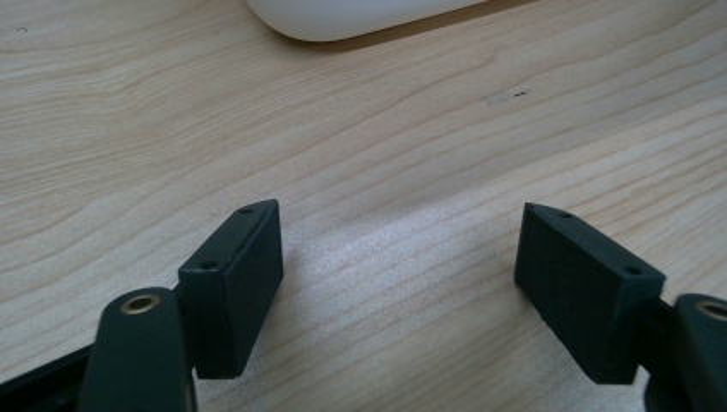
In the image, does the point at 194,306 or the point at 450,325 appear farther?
the point at 450,325

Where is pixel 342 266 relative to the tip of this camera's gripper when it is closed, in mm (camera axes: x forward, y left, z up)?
(-6, 16, -10)

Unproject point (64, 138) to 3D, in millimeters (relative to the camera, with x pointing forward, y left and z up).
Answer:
(129, 105, 24)

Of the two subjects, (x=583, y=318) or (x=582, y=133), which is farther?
(x=582, y=133)

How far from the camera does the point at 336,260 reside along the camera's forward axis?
0.109 metres

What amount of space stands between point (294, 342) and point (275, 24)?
0.383ft

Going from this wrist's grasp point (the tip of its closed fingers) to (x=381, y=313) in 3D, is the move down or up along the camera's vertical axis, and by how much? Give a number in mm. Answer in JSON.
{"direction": "down", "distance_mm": 22}

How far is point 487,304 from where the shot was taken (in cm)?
10.3

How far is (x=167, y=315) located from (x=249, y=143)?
0.081 meters

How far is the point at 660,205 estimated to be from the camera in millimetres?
118

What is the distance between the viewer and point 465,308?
102 mm

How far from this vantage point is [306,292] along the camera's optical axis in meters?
0.104

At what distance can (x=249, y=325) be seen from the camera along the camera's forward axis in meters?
0.073

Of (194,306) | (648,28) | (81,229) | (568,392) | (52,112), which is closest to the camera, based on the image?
(194,306)

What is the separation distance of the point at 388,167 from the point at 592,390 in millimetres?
83

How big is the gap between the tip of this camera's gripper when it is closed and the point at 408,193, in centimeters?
1.4

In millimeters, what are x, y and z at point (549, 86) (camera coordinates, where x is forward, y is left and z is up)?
(144, -72, 46)

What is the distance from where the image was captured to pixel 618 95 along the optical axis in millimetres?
142

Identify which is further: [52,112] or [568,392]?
[52,112]

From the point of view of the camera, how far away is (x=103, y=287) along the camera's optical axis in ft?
0.341

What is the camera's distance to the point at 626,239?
0.368ft

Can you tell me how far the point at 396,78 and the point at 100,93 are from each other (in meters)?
0.113

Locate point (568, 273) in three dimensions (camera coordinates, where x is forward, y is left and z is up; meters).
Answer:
(0.073, -0.040, -0.013)

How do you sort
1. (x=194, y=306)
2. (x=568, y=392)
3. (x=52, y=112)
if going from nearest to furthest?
(x=194, y=306), (x=568, y=392), (x=52, y=112)

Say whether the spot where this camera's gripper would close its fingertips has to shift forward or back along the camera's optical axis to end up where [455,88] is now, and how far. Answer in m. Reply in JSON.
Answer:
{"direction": "forward", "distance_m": 0.029}

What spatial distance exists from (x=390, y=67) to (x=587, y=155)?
0.259 ft
